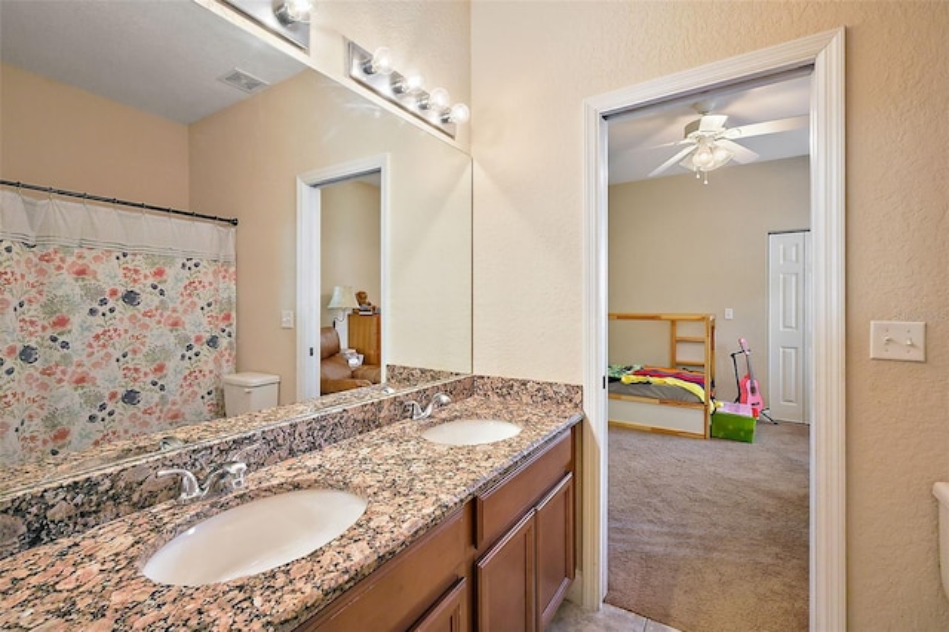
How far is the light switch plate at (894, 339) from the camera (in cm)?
124.7
